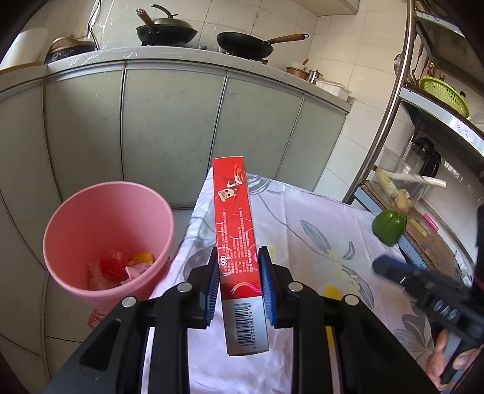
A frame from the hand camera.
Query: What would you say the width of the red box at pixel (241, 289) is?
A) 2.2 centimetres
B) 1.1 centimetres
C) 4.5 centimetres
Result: A) 2.2 centimetres
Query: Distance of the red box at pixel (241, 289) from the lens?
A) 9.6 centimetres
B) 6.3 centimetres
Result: A) 9.6 centimetres
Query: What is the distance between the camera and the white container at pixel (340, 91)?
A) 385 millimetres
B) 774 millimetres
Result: B) 774 millimetres
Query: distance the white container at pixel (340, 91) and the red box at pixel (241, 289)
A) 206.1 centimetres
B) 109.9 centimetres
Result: B) 109.9 centimetres
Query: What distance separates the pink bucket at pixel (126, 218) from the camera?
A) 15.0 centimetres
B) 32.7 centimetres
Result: B) 32.7 centimetres
